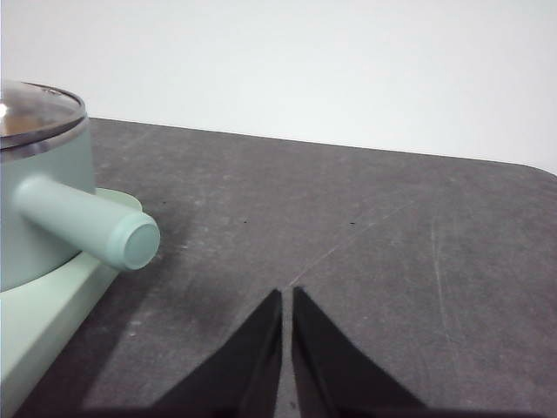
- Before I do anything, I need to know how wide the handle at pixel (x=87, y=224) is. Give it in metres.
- That'd be about 0.030 metres.
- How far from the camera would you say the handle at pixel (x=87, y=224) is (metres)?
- 0.199 metres from the camera.
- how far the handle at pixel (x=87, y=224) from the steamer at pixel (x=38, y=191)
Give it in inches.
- The distance is about 1.9 inches.
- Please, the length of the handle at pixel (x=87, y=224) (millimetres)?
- It's about 87 millimetres long.
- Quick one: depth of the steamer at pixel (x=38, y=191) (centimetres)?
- 22.2 centimetres or so.
